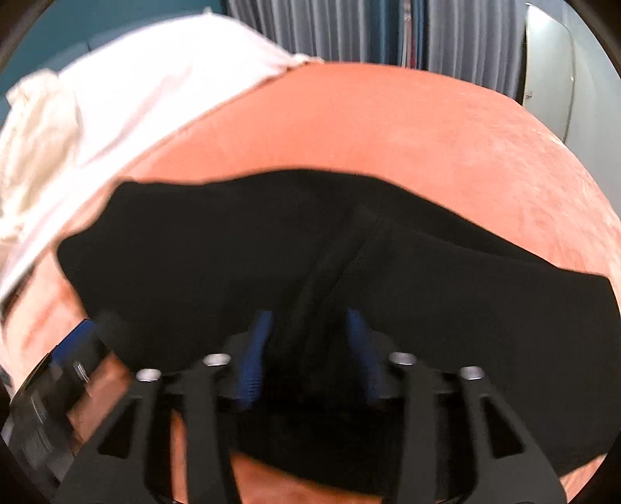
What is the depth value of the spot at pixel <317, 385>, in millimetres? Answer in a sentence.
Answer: The spot at pixel <317, 385> is at a depth of 107 millimetres.
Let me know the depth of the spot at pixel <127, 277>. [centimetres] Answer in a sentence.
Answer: Looking through the camera, the spot at pixel <127, 277> is about 16.3 centimetres away.
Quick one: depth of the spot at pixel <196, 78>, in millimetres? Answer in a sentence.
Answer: The spot at pixel <196, 78> appears at a camera distance of 495 millimetres.
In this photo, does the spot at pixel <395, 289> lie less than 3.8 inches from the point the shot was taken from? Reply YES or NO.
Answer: NO
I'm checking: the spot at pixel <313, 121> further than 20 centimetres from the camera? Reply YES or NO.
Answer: YES
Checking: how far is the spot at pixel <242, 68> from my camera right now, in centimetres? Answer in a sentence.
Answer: Measured from the camera, the spot at pixel <242, 68> is 61.9 centimetres away.
